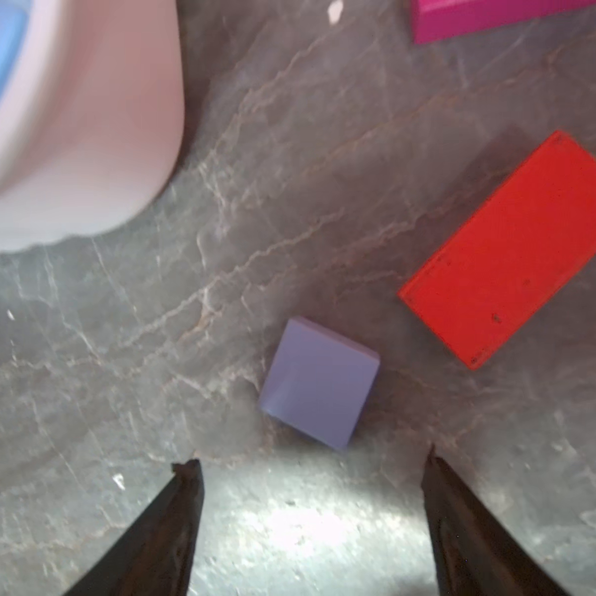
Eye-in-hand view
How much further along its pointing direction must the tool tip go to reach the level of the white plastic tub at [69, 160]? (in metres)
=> 0.020 metres
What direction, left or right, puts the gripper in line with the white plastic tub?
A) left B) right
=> A)
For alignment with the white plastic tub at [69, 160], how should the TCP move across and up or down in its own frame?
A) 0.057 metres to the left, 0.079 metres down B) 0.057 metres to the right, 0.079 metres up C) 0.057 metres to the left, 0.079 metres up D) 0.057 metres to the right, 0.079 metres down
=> C)
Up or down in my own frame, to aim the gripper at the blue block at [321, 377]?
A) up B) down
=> A)
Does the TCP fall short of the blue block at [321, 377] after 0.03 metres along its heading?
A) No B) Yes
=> A)
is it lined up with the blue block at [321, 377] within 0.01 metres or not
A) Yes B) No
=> B)
